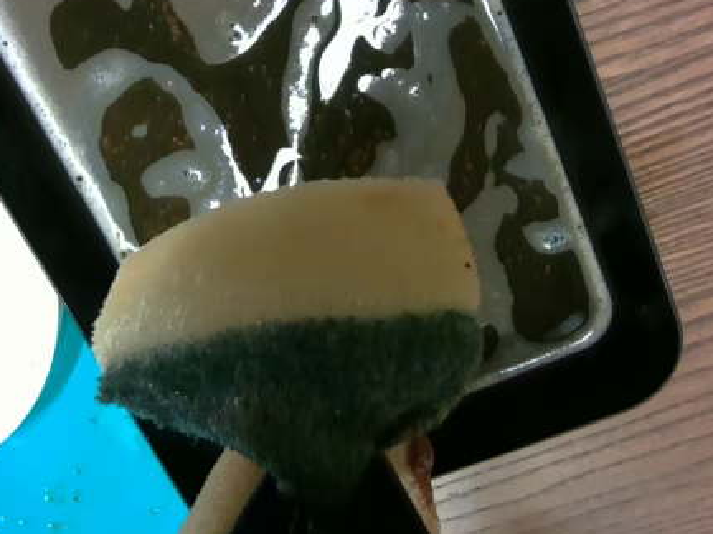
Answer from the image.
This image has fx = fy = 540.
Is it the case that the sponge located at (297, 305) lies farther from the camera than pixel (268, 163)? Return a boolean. False
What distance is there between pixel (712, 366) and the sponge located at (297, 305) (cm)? roughly 22.0 cm
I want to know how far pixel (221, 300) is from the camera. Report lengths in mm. It's 74 mm away.
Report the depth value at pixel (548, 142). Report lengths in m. 0.199 m, roughly.
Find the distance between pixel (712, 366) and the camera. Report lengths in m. I'd say 0.226 m.
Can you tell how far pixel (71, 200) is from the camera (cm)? Depth: 20.3 cm.
